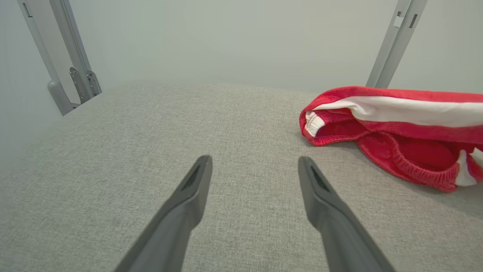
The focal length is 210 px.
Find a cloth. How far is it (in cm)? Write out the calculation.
Location: (418, 130)
Opposite edges: (410, 181), (416, 91)
Span in pixels = √((416 − 410)² + (181 − 91)²) = 90 px
Physical span ≈ 9.3 cm
Distance from the camera = focal length × physical span / span in pixels = 210 × 9.3 / 90 = 21.7 cm
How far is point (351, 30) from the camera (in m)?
0.590
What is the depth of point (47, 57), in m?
0.638
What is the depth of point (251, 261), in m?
0.161
